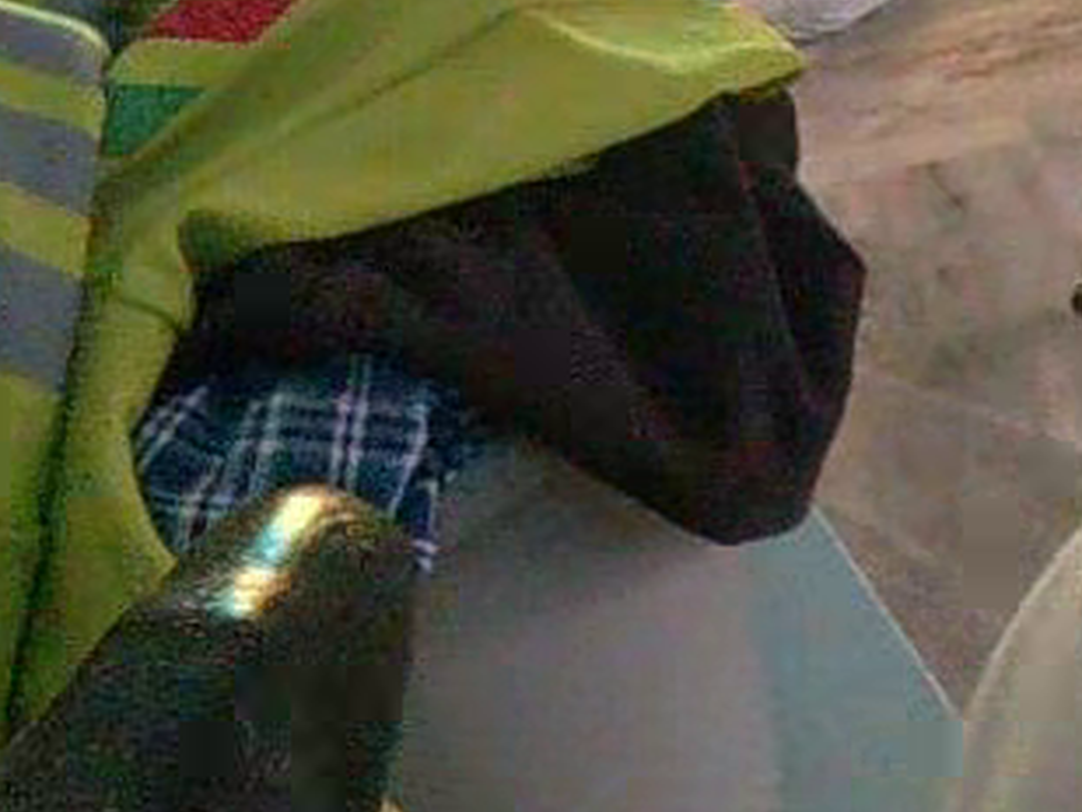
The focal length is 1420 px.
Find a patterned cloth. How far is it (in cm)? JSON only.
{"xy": [369, 428], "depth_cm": 25.7}
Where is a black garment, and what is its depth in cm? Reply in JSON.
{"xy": [649, 313], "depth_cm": 30.1}
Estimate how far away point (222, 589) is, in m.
0.080
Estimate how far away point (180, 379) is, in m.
0.266
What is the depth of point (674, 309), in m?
0.303
